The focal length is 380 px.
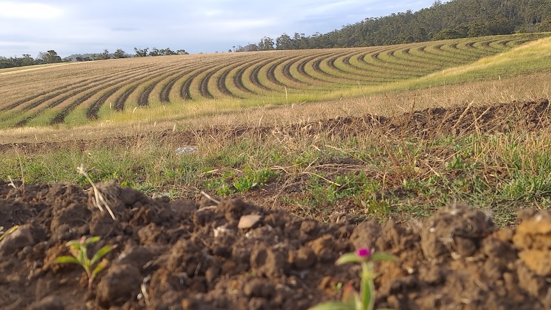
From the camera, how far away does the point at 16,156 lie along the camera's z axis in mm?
7543

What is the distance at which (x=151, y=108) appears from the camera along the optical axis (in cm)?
2297

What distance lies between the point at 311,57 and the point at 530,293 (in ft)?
160

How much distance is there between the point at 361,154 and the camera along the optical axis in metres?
4.35

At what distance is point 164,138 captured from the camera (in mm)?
7863

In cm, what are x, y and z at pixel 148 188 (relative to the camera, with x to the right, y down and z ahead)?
(-140, 37, 421)

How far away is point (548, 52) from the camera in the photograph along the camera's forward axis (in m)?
24.9

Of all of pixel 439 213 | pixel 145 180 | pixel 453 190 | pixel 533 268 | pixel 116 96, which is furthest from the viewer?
pixel 116 96

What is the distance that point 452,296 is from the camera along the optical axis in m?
1.26

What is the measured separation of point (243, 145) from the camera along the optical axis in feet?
19.6

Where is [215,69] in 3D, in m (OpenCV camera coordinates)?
(-6.95, -9.86, 44.03)

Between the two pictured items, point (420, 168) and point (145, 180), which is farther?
point (145, 180)

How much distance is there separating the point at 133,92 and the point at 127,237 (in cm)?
3443

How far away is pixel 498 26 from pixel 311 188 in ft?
232

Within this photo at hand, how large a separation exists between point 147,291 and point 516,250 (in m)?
1.43

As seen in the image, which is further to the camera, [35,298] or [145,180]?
[145,180]

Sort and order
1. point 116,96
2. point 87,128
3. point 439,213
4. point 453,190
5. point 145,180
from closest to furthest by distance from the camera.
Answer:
1. point 439,213
2. point 453,190
3. point 145,180
4. point 87,128
5. point 116,96

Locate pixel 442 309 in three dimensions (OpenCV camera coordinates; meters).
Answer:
(0.53, 0.49, 1.22)

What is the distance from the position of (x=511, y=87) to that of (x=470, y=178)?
1091 cm

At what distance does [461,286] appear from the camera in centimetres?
129

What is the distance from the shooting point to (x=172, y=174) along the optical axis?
4.54 m

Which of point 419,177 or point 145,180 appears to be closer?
point 419,177

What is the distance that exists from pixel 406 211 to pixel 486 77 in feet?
64.8
